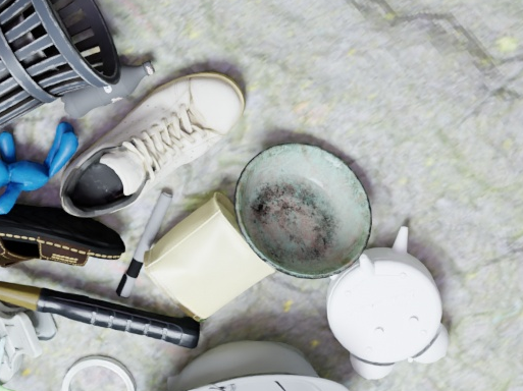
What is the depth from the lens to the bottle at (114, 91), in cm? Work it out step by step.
Opposite edges: (65, 111), (153, 66)
Real span across the line of sight ≈ 11.1 cm
Span in pixels = √((153 - 65)² + (111 - 66)²) = 99 px
Focal length ≈ 940 px
Depth = focal length × real span / span in pixels = 940 × 11.1 / 99 = 105.4 cm
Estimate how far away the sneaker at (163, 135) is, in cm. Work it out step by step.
Opposite edges: (72, 214), (230, 78)
Real span across the line of sight ≈ 23.0 cm
Span in pixels = √((230 - 72)² + (214 - 78)²) = 208 px
Depth = focal length × real span / span in pixels = 940 × 23.0 / 208 = 103.9 cm
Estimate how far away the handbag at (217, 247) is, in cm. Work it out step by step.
Opposite edges: (144, 271), (234, 208)
Real span across the line of sight ≈ 12.6 cm
Span in pixels = √((234 - 144)² + (271 - 208)²) = 110 px
Depth = focal length × real span / span in pixels = 940 × 12.6 / 110 = 107.7 cm
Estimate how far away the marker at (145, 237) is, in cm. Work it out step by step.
Opposite edges: (170, 188), (120, 297)
Real span across the line of sight ≈ 14.3 cm
Span in pixels = √((170 - 120)² + (297 - 188)²) = 120 px
Depth = focal length × real span / span in pixels = 940 × 14.3 / 120 = 112.0 cm
